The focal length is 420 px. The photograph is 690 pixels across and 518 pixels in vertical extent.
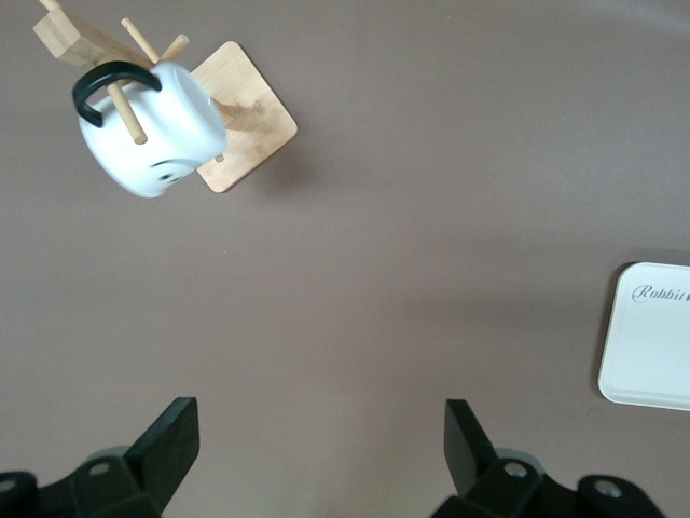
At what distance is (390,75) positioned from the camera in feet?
1.958

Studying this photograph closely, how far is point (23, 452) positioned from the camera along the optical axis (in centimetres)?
72.5

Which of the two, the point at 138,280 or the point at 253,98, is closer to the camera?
the point at 253,98

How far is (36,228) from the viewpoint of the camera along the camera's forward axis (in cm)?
66.3

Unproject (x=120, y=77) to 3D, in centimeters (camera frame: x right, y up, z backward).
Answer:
(-16.8, 13.7, -30.4)

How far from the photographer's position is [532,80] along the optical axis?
0.586 meters

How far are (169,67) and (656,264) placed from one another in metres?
0.677

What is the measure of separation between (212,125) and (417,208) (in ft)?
1.145

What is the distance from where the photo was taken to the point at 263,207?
0.637 m

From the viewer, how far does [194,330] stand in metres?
0.674

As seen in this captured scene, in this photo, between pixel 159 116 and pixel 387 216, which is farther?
pixel 387 216

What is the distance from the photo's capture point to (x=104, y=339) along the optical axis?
685 millimetres

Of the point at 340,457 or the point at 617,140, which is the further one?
the point at 340,457

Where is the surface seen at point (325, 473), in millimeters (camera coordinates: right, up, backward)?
(-39, -352, -698)

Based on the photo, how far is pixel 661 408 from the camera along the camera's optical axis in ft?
2.122

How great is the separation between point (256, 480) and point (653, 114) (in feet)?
2.739

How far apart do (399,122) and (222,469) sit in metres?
0.636

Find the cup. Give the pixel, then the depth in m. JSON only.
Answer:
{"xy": [157, 128], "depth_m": 0.327}

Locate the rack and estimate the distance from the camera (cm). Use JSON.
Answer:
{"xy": [254, 120], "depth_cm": 60.8}
